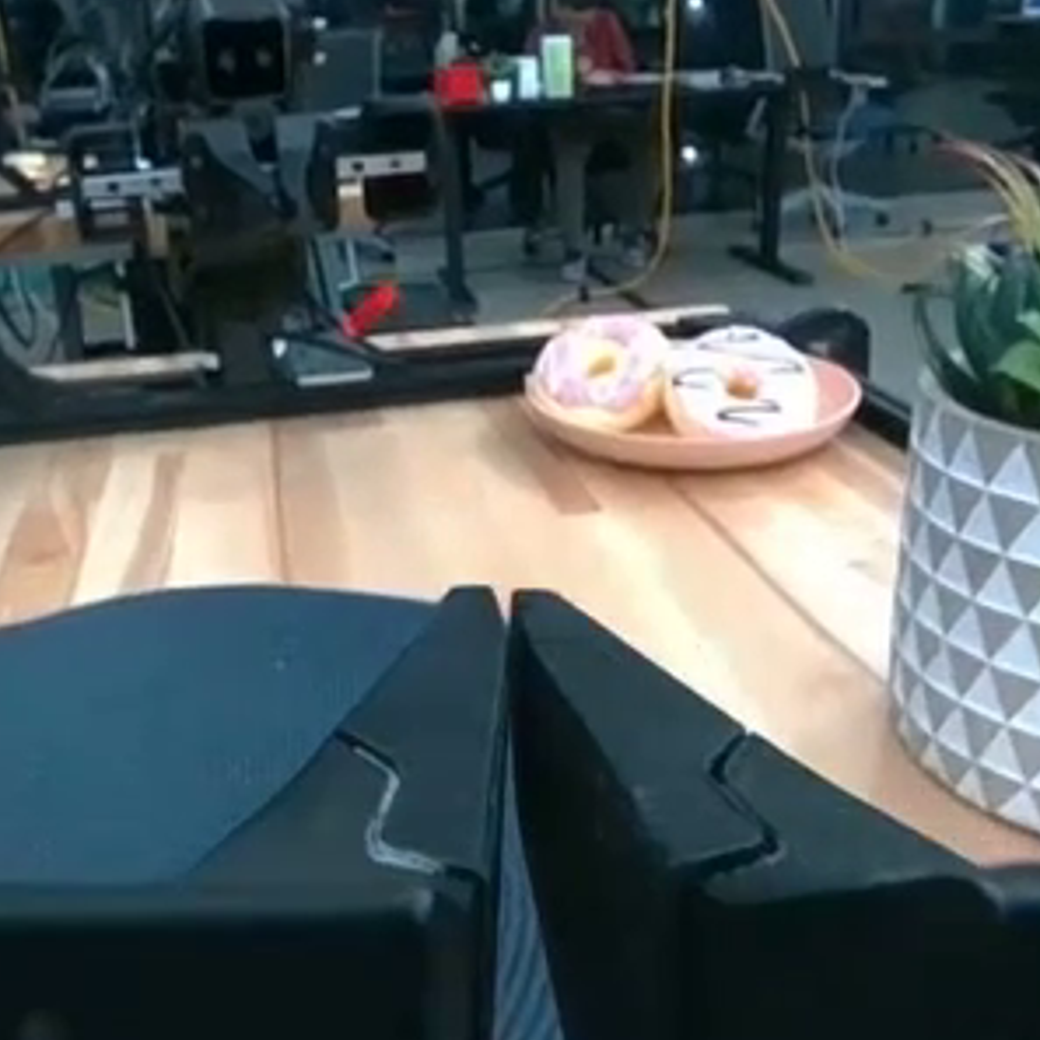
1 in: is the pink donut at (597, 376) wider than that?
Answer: yes
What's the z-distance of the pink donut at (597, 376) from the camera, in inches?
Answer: approx. 26.7 in
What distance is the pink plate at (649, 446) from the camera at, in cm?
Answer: approx. 61.8 cm
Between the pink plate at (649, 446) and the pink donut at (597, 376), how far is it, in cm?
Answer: approx. 7.5 cm
